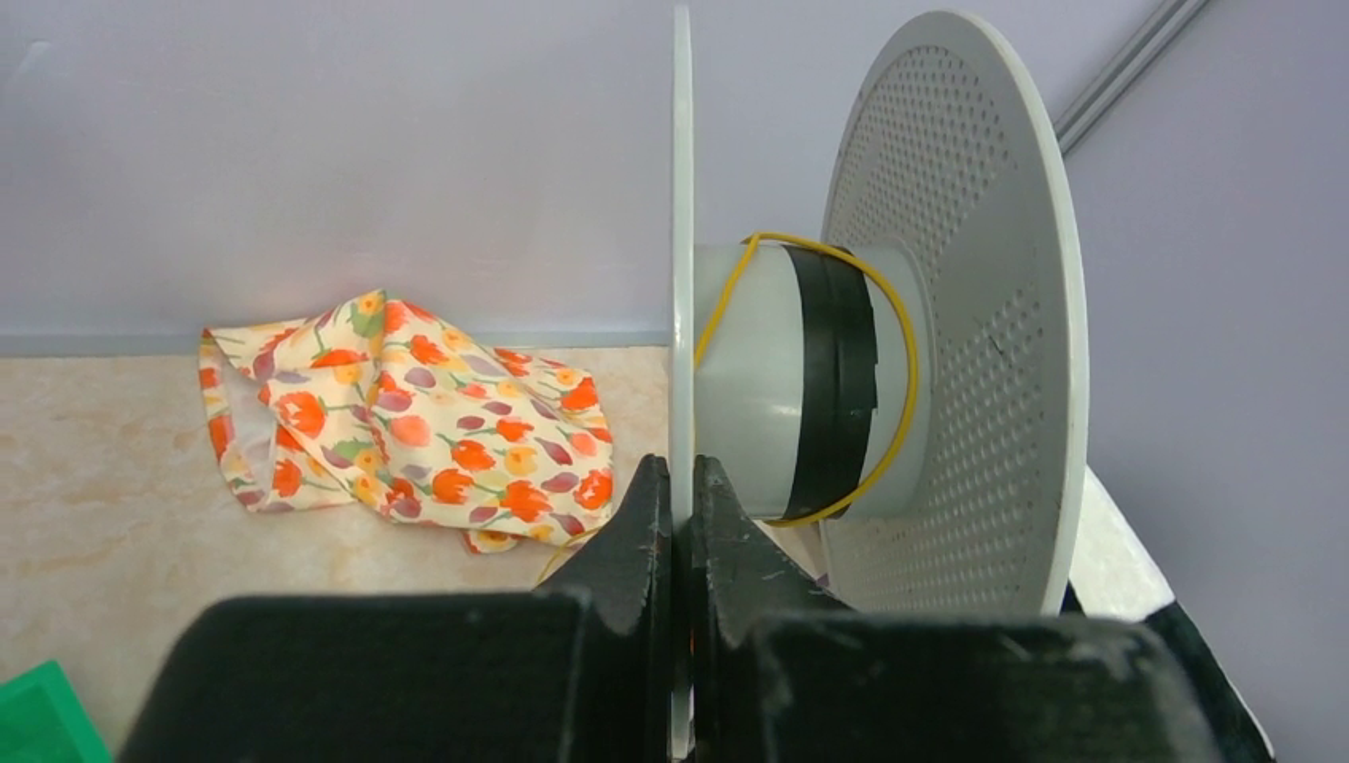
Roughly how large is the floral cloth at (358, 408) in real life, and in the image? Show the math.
True size ≈ 36.5 cm
Edges: (201, 380), (611, 453)
Size in the image = √((611 − 201)² + (453 − 380)²) = 416 px
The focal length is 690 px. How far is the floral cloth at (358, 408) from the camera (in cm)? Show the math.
Distance = focal length × true size / size in the image = 690 × 36.5 / 416 = 60.5 cm
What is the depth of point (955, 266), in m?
0.151
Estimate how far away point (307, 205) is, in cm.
57.7
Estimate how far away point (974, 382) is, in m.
0.143
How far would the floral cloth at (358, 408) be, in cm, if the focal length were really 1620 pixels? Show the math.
Distance = focal length × true size / size in the image = 1620 × 36.5 / 416 = 142.1 cm
